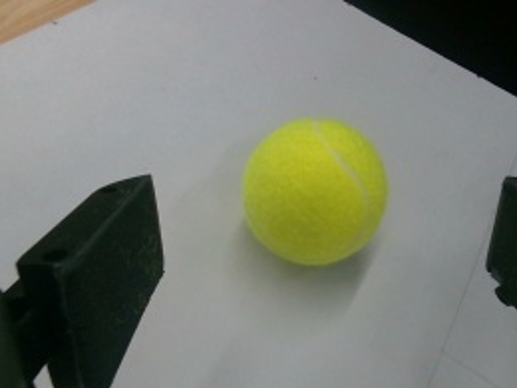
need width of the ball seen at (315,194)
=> 6.2 cm
